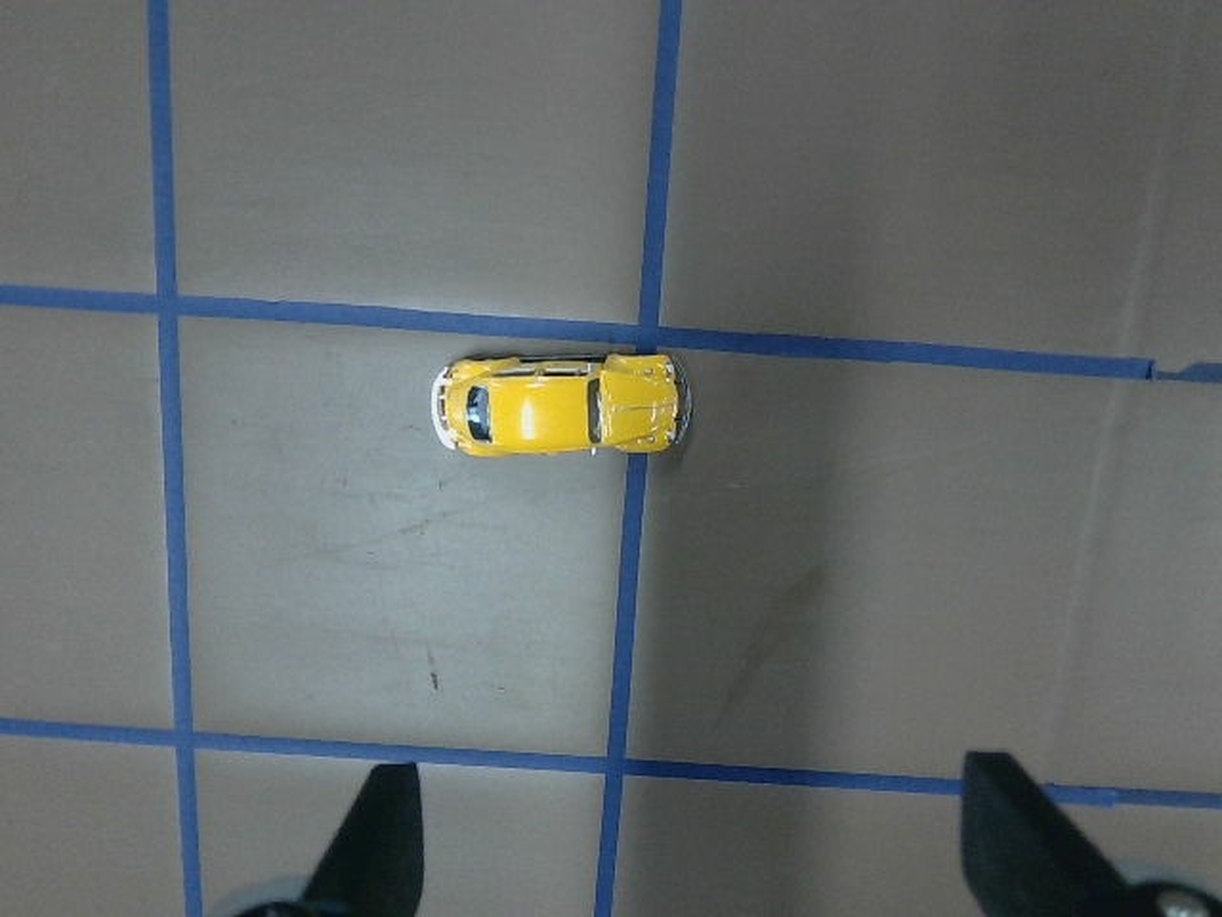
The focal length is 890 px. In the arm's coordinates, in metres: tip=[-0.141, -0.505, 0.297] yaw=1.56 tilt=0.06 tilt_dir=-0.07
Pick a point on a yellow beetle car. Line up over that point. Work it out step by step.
Yellow beetle car: pixel (506, 405)
Going straight down, the gripper lands at: (645, 473)
Offset right in the image ≈ -0.064 m
Offset up in the image ≈ 0.041 m
Image right, in the arm's axes = (cos(yaw), sin(yaw)) = (cos(1.56), sin(1.56)) = (0.011, 1.000)
Image up, in the arm's axes = (-sin(yaw), cos(yaw)) = (-1.000, 0.011)
Move = offset right × image right + offset up × image up = -0.064 × (0.011, 1.000) + 0.041 × (-1.000, 0.011) = (-0.042, -0.064) m
Target = tip + move = (-0.141, -0.505) + (-0.042, -0.064) = (-0.183, -0.569) m
Length of the move = √((-0.042)² + (-0.064)²) = 0.077 m
Lined up already (within 0.02 m)? 0.077 ≥ 0.02, so no
